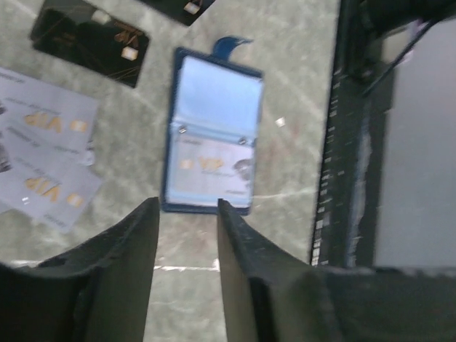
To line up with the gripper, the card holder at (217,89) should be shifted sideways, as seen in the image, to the left.
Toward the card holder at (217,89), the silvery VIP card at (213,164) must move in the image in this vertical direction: up.
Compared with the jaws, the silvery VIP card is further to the right in the image.
